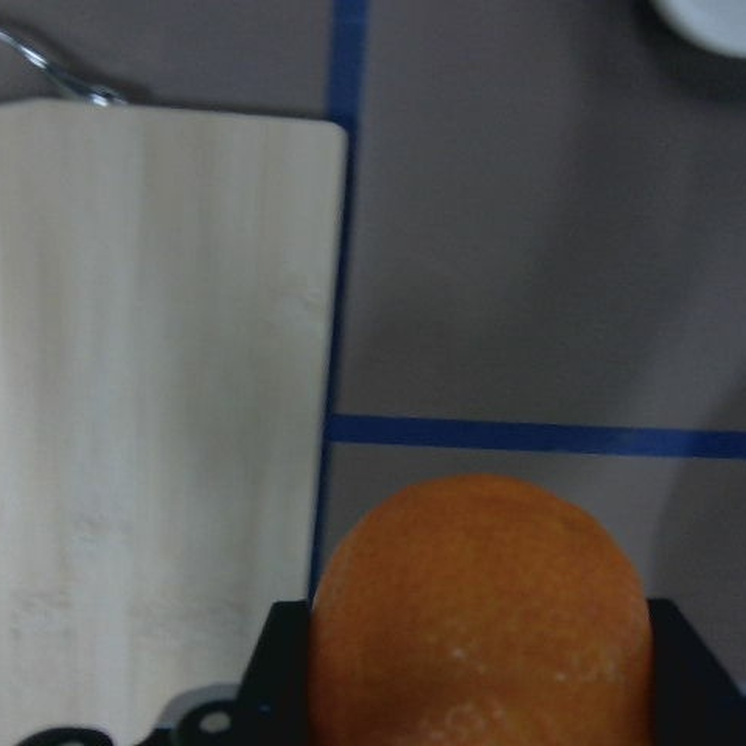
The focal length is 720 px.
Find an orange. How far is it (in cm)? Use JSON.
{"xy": [481, 613], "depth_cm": 13.6}
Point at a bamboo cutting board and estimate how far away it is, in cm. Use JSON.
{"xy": [122, 268], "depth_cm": 20.7}
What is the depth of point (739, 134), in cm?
21.0
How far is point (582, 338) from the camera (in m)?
0.226
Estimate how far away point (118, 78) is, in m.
0.196
